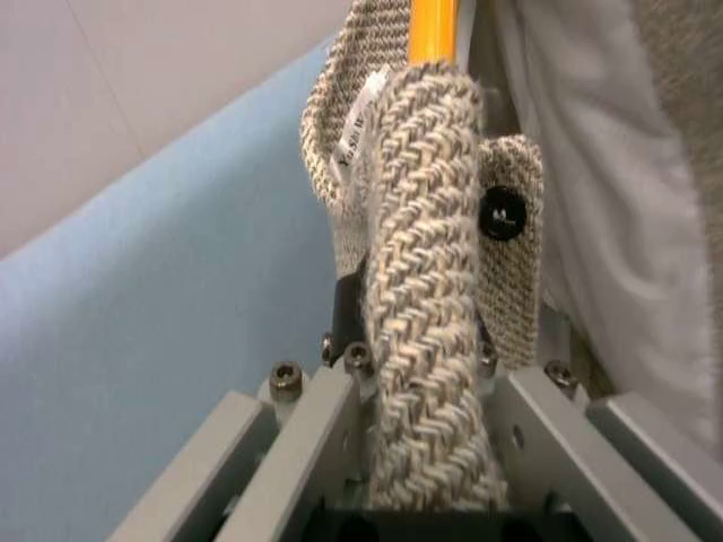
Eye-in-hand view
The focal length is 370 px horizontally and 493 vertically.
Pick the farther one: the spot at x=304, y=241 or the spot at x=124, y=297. the spot at x=304, y=241
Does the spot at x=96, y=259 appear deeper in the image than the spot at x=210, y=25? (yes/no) no
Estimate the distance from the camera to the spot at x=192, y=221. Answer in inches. around 15.9 inches
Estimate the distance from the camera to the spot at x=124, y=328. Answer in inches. around 14.4 inches
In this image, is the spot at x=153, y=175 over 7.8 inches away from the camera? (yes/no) yes
